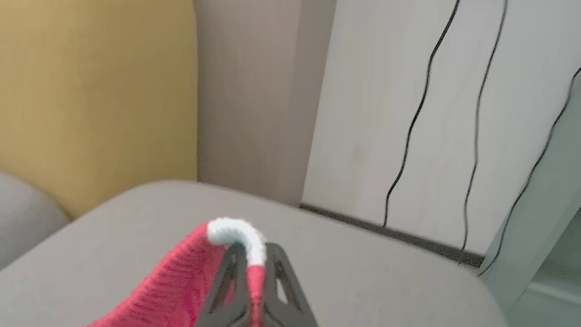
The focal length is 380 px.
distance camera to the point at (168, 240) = 0.370 m
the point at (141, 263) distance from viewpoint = 0.334 m
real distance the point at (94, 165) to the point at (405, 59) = 0.665 m
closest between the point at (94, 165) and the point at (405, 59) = the point at (94, 165)
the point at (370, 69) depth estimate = 0.895 m
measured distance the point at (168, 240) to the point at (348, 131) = 0.668 m
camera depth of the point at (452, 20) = 0.796 m
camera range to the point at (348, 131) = 0.964 m
